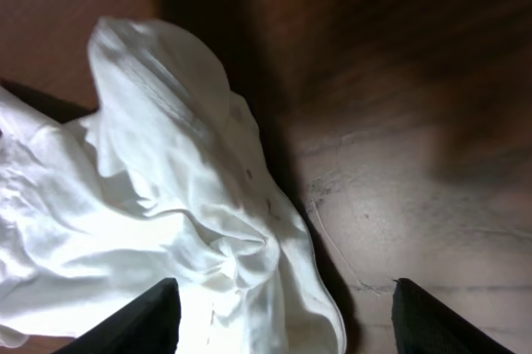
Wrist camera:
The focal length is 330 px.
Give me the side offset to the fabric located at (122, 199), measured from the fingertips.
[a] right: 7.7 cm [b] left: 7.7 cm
b
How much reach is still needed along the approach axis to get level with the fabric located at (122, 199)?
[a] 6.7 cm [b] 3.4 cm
a
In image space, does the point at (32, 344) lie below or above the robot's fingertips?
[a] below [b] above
a
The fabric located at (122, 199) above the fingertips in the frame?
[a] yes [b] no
a
